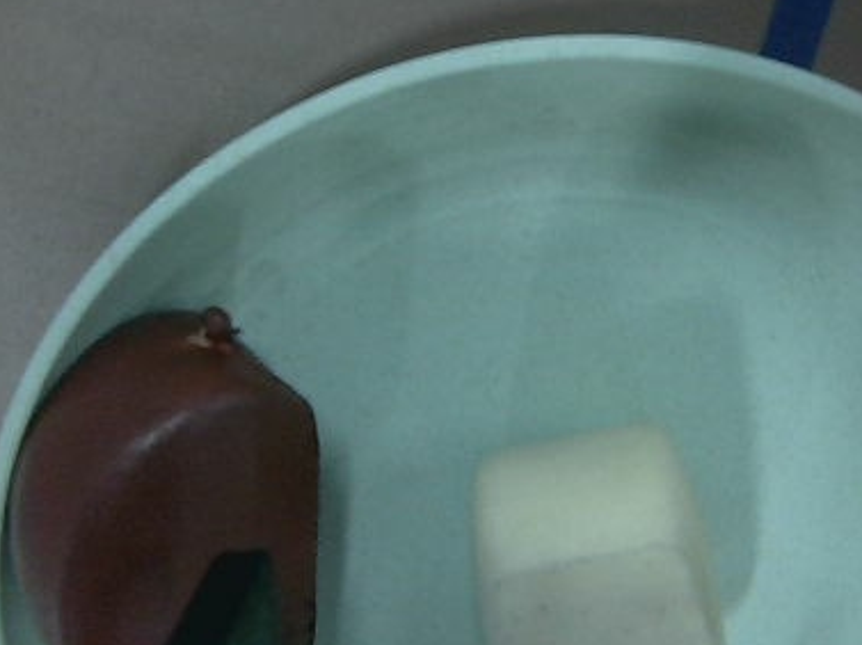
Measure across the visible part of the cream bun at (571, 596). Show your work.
Real size ≈ 3.6 cm
Edges: (482, 608), (710, 578)
Apparent size = √((710 - 482)² + (608 - 578)²) = 230 px
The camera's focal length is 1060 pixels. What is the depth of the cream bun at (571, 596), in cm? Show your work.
Distance from the camera = focal length · real size / apparent size = 1060 · 3.6 / 230 = 16.6 cm
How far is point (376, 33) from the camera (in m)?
0.178
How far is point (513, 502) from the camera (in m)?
0.163
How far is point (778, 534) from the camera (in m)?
0.203
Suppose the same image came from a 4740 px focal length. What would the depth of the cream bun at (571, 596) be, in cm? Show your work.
Distance from the camera = focal length · real size / apparent size = 4740 · 3.6 / 230 = 74.2 cm
